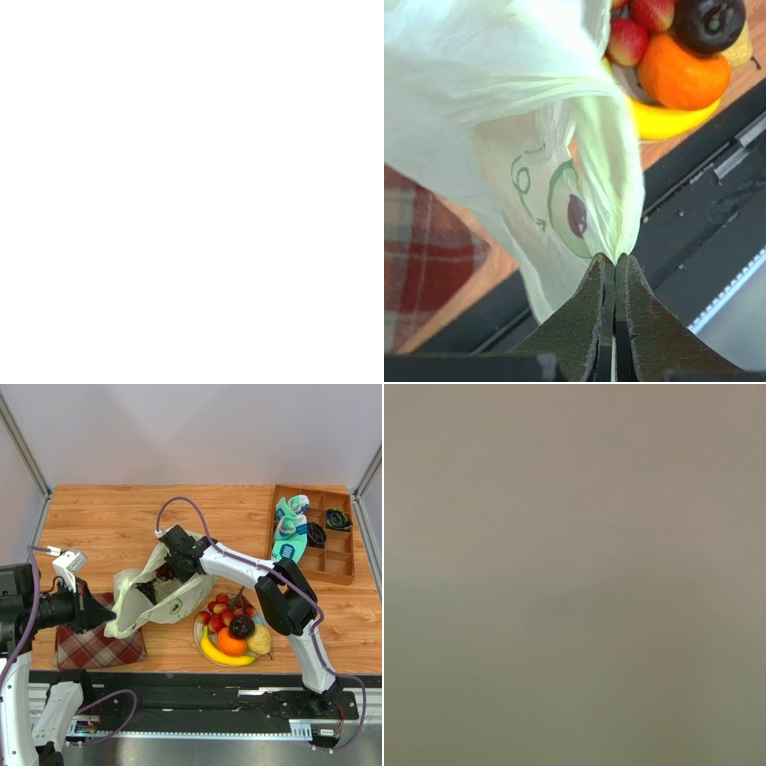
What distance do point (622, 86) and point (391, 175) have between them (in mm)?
215

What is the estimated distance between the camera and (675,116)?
46.2 cm

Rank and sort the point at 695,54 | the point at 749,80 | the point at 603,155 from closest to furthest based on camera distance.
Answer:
the point at 603,155 → the point at 695,54 → the point at 749,80

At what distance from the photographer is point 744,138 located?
1.824 ft

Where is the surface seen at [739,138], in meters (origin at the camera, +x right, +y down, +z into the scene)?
(0.190, -0.061, 0.556)

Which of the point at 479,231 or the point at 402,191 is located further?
the point at 479,231

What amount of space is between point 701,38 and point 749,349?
1.087 feet

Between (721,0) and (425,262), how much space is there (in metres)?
0.319

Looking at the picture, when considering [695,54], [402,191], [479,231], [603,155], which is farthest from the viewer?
[695,54]

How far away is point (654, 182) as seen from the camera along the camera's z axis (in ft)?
1.671

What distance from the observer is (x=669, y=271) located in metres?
0.489

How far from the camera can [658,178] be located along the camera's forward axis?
0.512 m

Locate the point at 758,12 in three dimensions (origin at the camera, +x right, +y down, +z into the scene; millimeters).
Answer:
(227, -220, 594)

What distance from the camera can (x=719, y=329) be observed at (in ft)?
1.660

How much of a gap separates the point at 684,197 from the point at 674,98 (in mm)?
120

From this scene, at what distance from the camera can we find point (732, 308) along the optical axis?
0.516 meters

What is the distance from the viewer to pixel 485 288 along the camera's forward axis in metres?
0.419

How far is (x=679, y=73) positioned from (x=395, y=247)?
0.269 metres

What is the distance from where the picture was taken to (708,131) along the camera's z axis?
546 mm

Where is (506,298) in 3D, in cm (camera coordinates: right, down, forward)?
(-5.8, 9.3, 42.9)

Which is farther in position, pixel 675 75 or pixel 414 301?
pixel 675 75

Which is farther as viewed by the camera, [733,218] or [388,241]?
[733,218]
